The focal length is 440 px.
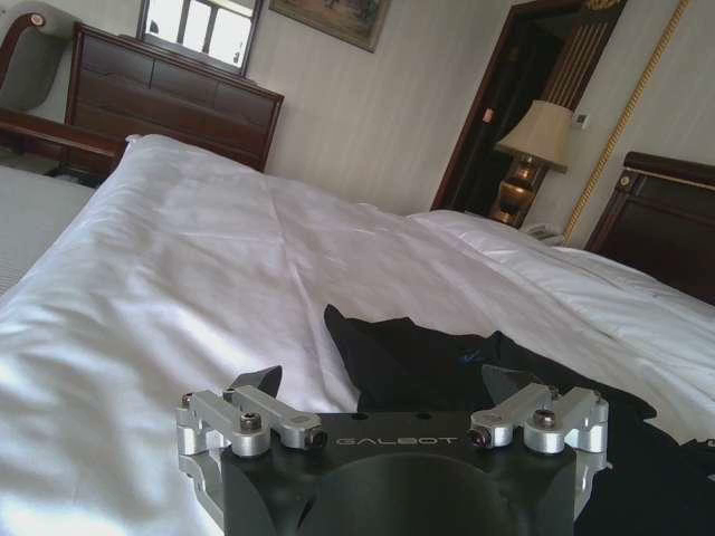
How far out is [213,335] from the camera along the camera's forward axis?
445 mm

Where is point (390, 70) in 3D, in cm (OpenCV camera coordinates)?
(23.4, -155.2, 334.1)

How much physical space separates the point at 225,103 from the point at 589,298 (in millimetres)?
2358

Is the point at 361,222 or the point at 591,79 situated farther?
the point at 591,79

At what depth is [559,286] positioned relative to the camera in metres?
1.190

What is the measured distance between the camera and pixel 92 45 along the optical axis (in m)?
2.357

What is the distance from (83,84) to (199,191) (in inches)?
82.14

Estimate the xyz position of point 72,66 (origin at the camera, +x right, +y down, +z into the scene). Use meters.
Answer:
(-1.560, -1.133, 2.373)

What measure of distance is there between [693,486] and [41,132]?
159.0cm

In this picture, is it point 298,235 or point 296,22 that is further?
point 296,22

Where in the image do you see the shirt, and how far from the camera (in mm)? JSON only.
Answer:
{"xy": [413, 352], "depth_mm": 571}

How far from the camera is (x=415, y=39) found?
3.306m

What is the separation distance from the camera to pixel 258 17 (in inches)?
115.06

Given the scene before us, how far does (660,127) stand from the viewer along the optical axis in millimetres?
2104

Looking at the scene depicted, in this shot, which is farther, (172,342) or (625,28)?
(625,28)

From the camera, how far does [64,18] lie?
2.218m

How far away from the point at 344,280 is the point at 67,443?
49.3 cm

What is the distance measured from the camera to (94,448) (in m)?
0.277
